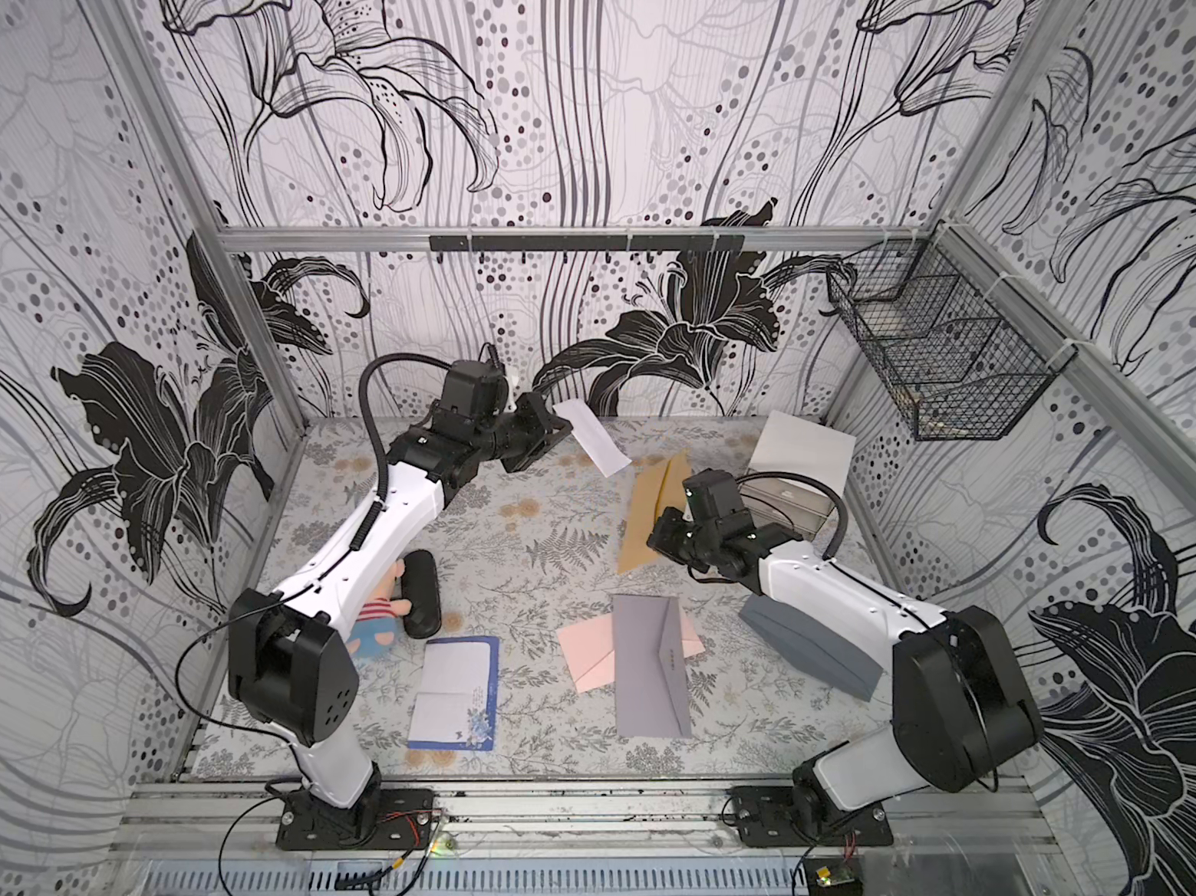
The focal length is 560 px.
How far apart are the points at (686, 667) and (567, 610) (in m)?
0.211
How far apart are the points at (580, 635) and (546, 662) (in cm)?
7.3
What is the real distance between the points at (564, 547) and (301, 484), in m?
0.542
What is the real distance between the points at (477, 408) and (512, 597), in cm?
44.6
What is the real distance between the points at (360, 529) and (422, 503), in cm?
6.9
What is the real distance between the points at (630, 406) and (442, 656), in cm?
66.7
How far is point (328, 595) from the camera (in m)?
0.467
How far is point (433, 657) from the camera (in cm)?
90.1
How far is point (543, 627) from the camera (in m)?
0.931
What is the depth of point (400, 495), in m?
0.539
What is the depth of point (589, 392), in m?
1.224
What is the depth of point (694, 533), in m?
0.768
